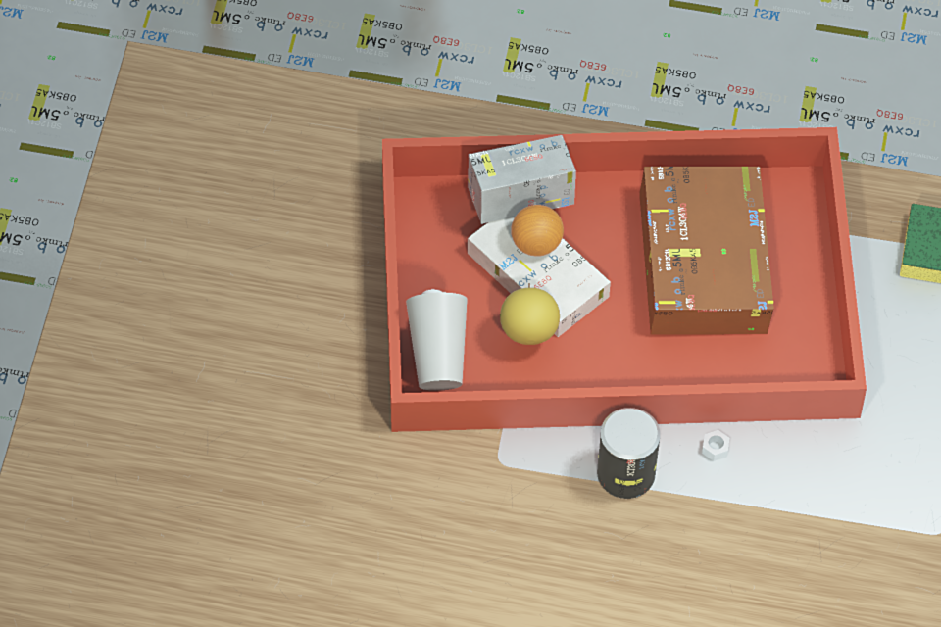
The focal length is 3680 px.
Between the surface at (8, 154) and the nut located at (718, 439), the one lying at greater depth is the surface at (8, 154).
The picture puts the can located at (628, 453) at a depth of 456 cm.
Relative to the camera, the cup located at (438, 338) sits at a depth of 464 cm.
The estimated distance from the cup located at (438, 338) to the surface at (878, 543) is 61 cm.
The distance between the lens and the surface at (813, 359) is 475 cm.
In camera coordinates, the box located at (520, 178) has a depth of 476 cm.
